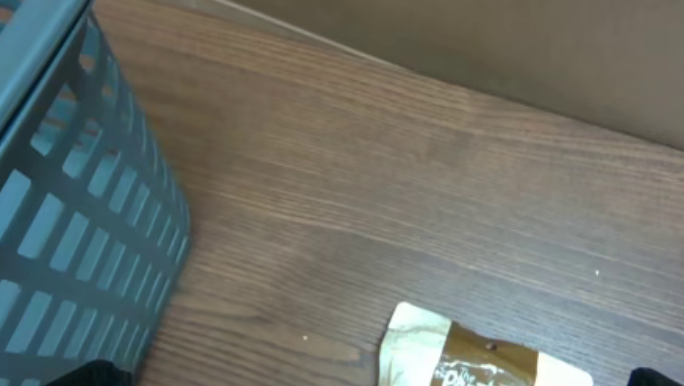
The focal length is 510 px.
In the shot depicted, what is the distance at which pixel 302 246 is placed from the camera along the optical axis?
420 millimetres

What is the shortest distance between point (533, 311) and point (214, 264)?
25.8 cm

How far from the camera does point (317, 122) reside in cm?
46.5

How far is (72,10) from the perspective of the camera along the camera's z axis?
0.548 feet

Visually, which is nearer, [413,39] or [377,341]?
[377,341]

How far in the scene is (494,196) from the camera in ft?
1.413

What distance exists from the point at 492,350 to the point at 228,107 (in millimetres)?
310

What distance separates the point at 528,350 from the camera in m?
0.372

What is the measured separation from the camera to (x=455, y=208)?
0.428m

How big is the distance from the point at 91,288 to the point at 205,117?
24.1cm

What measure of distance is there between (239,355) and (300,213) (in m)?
0.123

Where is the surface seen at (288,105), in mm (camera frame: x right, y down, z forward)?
(-49, -80, 473)

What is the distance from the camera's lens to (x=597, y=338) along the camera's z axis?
38.0cm

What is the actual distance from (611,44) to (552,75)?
6.2cm

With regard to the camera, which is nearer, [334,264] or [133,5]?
[334,264]

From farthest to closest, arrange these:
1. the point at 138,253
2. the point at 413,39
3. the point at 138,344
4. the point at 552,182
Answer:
1. the point at 413,39
2. the point at 552,182
3. the point at 138,344
4. the point at 138,253

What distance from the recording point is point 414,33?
1.504 feet

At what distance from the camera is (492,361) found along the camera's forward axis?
36.2 centimetres

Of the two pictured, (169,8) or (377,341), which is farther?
(169,8)

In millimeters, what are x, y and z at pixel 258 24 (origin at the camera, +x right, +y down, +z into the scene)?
(-83, -169, 523)

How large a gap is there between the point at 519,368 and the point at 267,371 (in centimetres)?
18.7

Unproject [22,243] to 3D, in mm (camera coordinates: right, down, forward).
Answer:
(-123, 20, 201)

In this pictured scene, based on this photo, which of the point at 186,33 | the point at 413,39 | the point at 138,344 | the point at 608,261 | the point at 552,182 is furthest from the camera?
the point at 186,33
